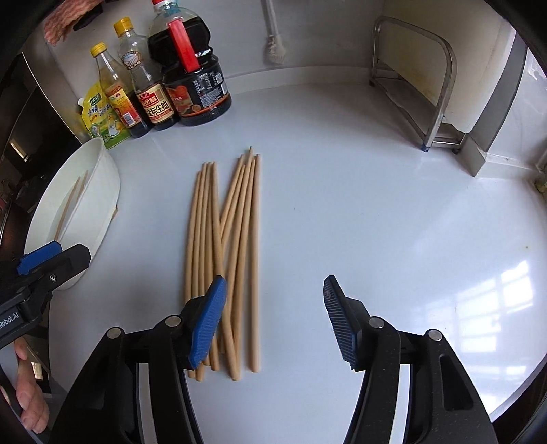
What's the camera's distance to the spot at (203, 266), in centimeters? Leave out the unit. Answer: 18.7
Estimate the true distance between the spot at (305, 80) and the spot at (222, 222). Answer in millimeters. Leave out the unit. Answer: 334
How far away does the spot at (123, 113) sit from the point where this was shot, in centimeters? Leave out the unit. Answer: 28.2
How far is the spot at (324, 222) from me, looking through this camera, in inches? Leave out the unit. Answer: 7.9
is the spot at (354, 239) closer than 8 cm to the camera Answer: no
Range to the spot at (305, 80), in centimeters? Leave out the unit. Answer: 33.2
